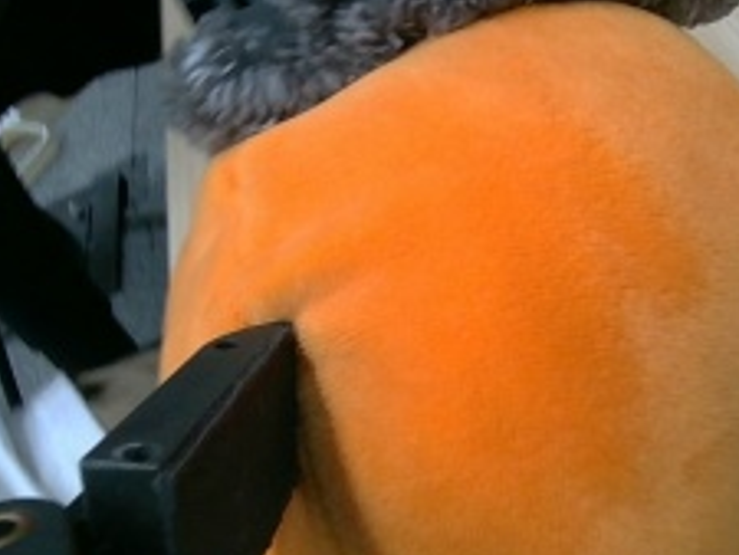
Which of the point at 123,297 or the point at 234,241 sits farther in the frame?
the point at 123,297

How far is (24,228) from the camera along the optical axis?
18.20 inches

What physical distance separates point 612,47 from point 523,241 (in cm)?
3.1

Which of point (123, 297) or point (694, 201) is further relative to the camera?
point (123, 297)

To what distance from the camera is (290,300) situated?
9.6 centimetres

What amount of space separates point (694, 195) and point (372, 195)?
4.2cm

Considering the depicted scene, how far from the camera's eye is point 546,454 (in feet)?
0.271

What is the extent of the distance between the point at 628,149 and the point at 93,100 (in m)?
1.867

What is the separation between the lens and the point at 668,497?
81mm

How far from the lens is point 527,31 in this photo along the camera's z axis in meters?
0.100

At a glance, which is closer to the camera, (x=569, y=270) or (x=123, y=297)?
(x=569, y=270)

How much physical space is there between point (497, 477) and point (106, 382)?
31.5 cm

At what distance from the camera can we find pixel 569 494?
82mm

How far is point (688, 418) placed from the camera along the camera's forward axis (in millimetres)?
82

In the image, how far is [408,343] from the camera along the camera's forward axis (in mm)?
89

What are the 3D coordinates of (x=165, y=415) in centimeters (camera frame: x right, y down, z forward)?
(-2.0, 1.4, 7.3)

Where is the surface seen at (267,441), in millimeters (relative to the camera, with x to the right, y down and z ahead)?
(-12, 19, 85)

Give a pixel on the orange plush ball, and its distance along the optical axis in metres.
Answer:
(523,346), 0.085 metres
